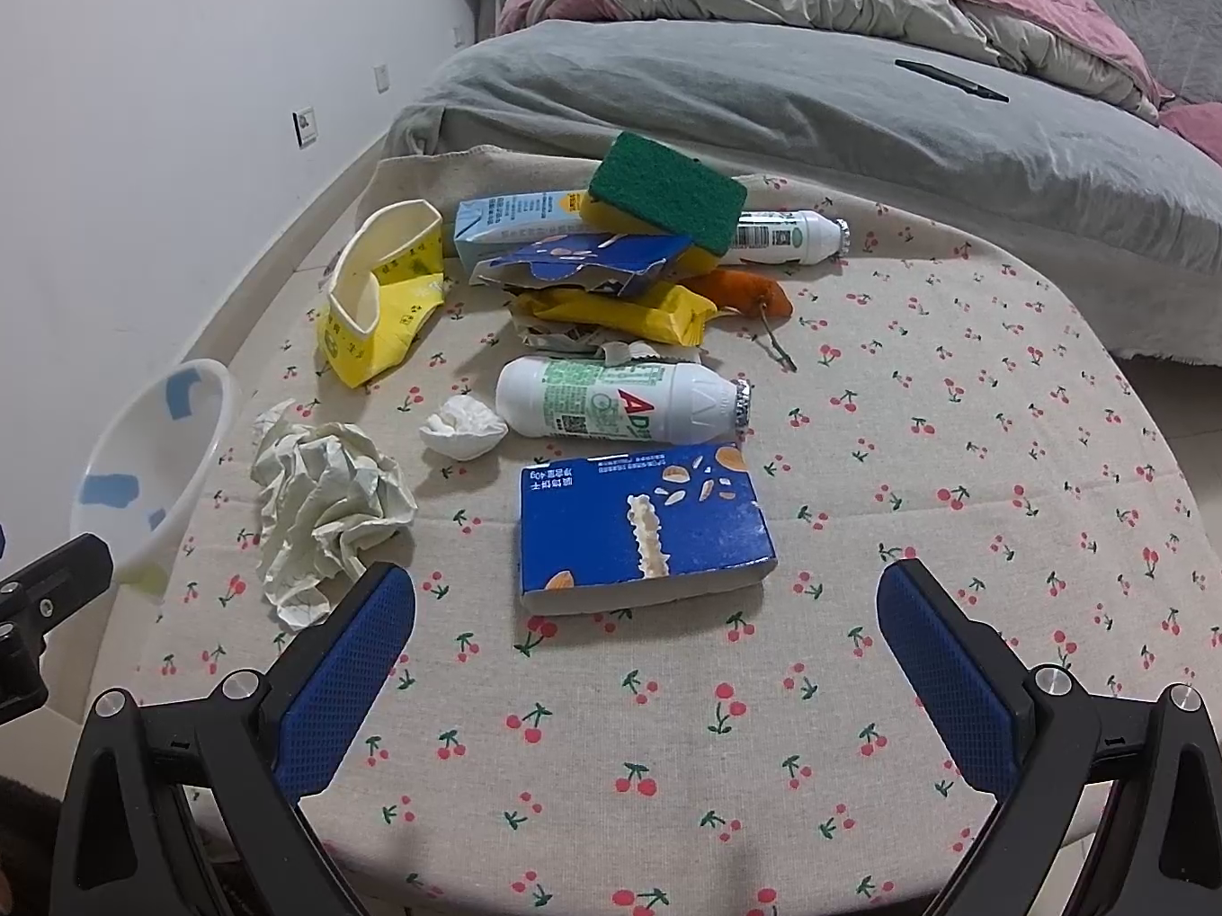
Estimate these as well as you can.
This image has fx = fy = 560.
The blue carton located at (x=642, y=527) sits 19.8 centimetres from the camera.
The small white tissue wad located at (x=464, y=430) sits 23.8 centimetres from the camera.
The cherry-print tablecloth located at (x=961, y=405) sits 26.8 centimetres from the camera.
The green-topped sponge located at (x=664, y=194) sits 29.3 centimetres from the camera.
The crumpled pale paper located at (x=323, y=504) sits 19.5 centimetres from the camera.
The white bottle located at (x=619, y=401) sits 23.5 centimetres from the camera.
